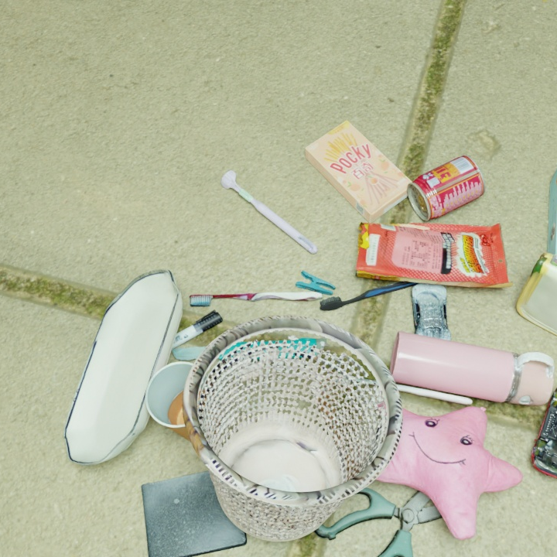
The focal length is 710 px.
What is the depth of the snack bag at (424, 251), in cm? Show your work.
Opposite edges: (357, 254), (504, 255)
Real size parallel to the image plane ≈ 20.3 cm
Size in pixels = √((504 - 357)² + (255 - 254)²) = 147 px
Distance from the camera = focal length · real size / size in pixels = 710 · 20.3 / 147 = 98.0 cm
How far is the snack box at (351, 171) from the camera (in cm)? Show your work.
Opposite edges: (323, 135), (394, 206)
Real size parallel to the image plane ≈ 15.1 cm
Size in pixels = √((394 - 323)² + (206 - 135)²) = 100 px
Distance from the camera = focal length · real size / size in pixels = 710 · 15.1 / 100 = 107.2 cm
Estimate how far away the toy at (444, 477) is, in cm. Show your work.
Opposite edges: (402, 409), (508, 489)
Real size parallel to the image plane ≈ 16.0 cm
Size in pixels = √((508 - 402)² + (489 - 409)²) = 133 px
Distance from the camera = focal length · real size / size in pixels = 710 · 16.0 / 133 = 85.4 cm
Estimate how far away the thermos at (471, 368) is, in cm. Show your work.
Opposite edges: (390, 358), (553, 383)
Real size parallel to the image plane ≈ 20.7 cm
Size in pixels = √((553 - 390)² + (383 - 358)²) = 165 px
Distance from the camera = focal length · real size / size in pixels = 710 · 20.7 / 165 = 89.1 cm
